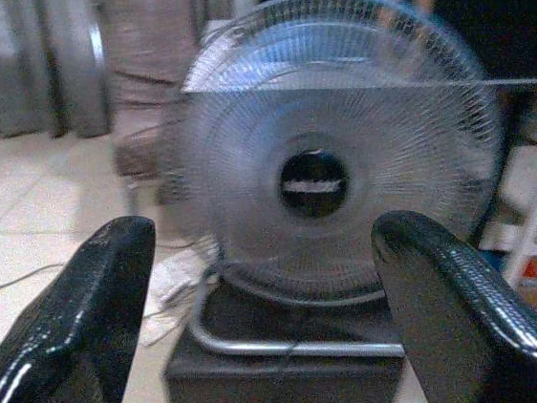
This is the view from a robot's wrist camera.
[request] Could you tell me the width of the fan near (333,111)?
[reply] around 43.1 cm
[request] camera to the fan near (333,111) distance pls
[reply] around 48.9 cm
